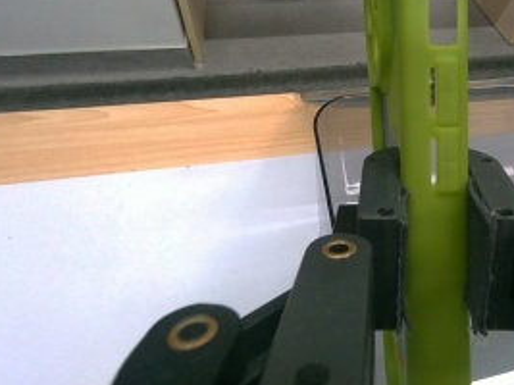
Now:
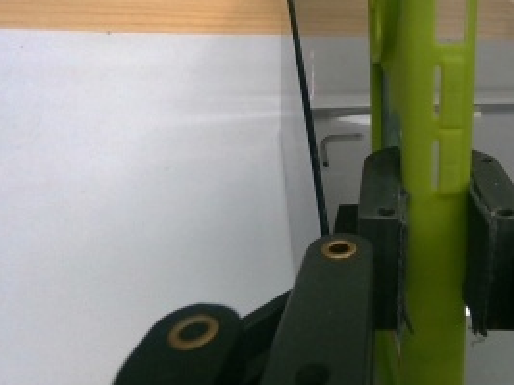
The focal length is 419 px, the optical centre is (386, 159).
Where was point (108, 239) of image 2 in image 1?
hidden
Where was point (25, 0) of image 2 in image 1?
[126, 145]
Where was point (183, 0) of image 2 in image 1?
[239, 129]
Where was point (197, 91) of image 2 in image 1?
[254, 206]
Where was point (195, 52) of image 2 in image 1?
[251, 175]
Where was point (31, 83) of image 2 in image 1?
[136, 213]
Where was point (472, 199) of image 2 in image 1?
on the gripper
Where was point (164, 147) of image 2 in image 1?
[232, 254]
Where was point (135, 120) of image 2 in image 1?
[210, 234]
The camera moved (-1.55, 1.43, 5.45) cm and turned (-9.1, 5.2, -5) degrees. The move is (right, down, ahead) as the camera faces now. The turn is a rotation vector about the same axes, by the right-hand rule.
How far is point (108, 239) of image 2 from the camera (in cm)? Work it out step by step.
In image 1: hidden, so can't triangulate
Estimated depth: about 16.7 cm
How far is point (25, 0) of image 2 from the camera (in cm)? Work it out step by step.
In image 1: (126, 145)
Lens distortion: small
Corrected for the turn = (126, 145) rotated by (9.1, -5.2, 5) degrees = (68, 48)
Parallax in y = 48 - 0 = 48 px
Pixels from centre = 48 - 159 = -111 px
Depth = (focal length * move down - pixels from centre * move ahead) / parallax = (419 * 1.43 - (-111) * 5.45) / 48 = (599.17 - (-604.95)) / 48 = 1204.12 / 48 = 25.1 cm
